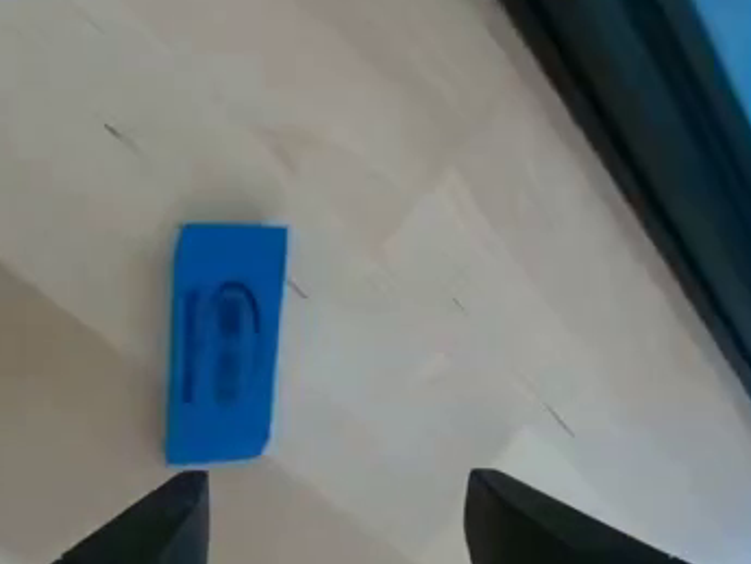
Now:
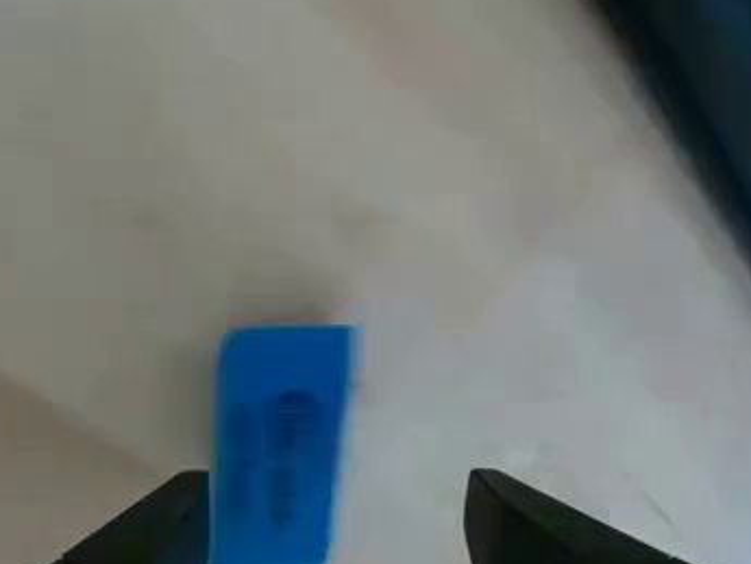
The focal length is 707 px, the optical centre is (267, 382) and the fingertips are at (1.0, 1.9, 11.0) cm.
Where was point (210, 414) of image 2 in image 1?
[166, 299]
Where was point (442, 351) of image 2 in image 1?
[364, 258]
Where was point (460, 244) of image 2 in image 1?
[376, 166]
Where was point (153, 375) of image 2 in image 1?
[117, 263]
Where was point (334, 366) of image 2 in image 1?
[272, 263]
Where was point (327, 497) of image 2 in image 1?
[269, 385]
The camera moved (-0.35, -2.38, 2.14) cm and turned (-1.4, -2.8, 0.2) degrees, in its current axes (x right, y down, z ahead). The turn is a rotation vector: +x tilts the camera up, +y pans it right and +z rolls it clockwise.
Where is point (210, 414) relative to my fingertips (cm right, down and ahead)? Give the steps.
Same point in image 1: (166, 299)
Lens distortion: small
Without the rotation = (166, 299) rotated by (1.4, 2.8, -0.2) degrees = (200, 282)
Shift in y = 282 − 414 = -132 px
Pixels from centre = 282 − 382 = -100 px
Depth = (focal length × move down − pixels from centre × move ahead) ÷ shift = (707 × (-2.38) − (-100) × 2.14) ÷ (-132) = (-1682.66 − (-214)) ÷ (-132) = -1468.66 ÷ (-132) = 11.1 cm
Right of the camera = (x − centre x) × depth ÷ focal length = (210 − 267) × 11.1 ÷ 707 = -0.9 cm
Down from the camera = (y − centre y) × depth ÷ focal length = (414 − 382) × 11.1 ÷ 707 = 0.5 cm
From the fingertips = (right, down, depth) − fingertips = (-0.9, 0.5, 11.1) − (1.0, 1.9, 11.0) = (-1.9, -1.4, 0.1) cm
Between the fingers? maybe
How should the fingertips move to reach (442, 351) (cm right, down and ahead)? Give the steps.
Same point in image 1: (364, 258)
Lens distortion: small
Without the rotation = (364, 258) rotated by (1.4, 2.8, -0.2) degrees = (400, 239)
Shift in y = 239 − 351 = -112 px
Pixels from centre = 239 − 382 = -143 px
Depth = (focal length × move down − pixels from centre × move ahead) ÷ shift = (707 × (-2.38) − (-143) × 2.14) ÷ (-112) = (-1682.66 − (-306.02)) ÷ (-112) = -1376.64 ÷ (-112) = 12.3 cm
Right of the camera = (x − centre x) × depth ÷ focal length = (442 − 267) × 12.3 ÷ 707 = 3.0 cm
Down from the camera = (y − centre y) × depth ÷ focal length = (351 − 382) × 12.3 ÷ 707 = -0.5 cm
From the fingertips = (right, down, depth) − fingertips = (3.0, -0.5, 12.3) − (1.0, 1.9, 11.0) = (2.0, -2.4, 1.3) cm
Between the fingers? no
